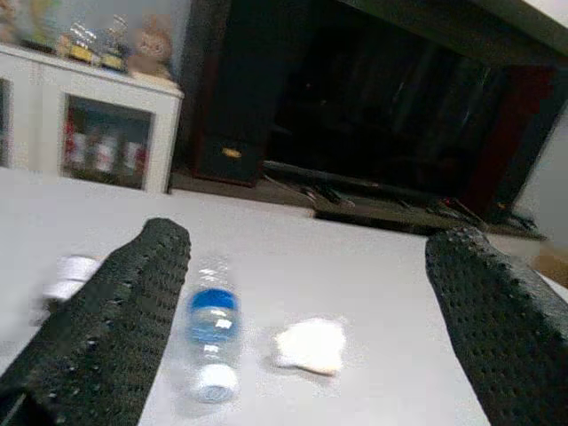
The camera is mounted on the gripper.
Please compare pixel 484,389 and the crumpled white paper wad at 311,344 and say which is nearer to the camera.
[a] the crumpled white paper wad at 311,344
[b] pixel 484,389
b
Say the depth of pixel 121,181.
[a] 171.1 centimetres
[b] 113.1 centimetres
b
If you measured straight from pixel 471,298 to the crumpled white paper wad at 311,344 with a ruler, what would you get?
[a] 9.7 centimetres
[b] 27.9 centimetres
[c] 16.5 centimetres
b
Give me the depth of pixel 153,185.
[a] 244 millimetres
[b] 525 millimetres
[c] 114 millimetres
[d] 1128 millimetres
d
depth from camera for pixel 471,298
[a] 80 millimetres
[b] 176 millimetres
a
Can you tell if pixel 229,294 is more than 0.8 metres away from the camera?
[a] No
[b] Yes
a
